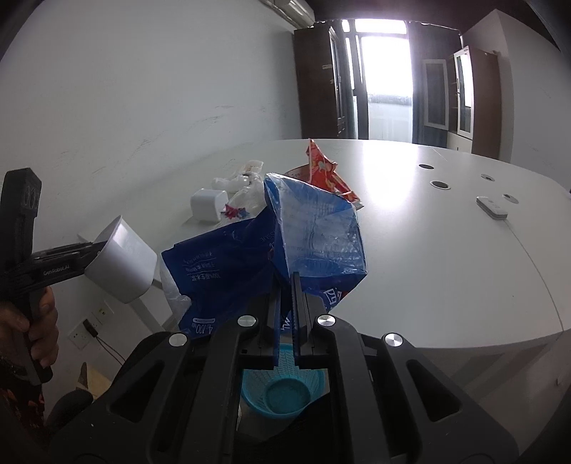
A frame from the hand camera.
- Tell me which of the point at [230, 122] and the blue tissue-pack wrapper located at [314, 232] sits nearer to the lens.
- the blue tissue-pack wrapper located at [314, 232]
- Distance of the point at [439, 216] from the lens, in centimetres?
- 36.3cm
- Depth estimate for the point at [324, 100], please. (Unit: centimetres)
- 214.6cm
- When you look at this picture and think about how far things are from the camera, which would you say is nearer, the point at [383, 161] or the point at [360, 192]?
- the point at [360, 192]
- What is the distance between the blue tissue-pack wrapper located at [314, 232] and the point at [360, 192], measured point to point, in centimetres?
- 40.6cm
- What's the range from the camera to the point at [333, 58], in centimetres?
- 186.3cm
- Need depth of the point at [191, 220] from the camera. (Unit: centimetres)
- 46.0cm
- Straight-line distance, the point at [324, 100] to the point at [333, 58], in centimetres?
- 54.5cm
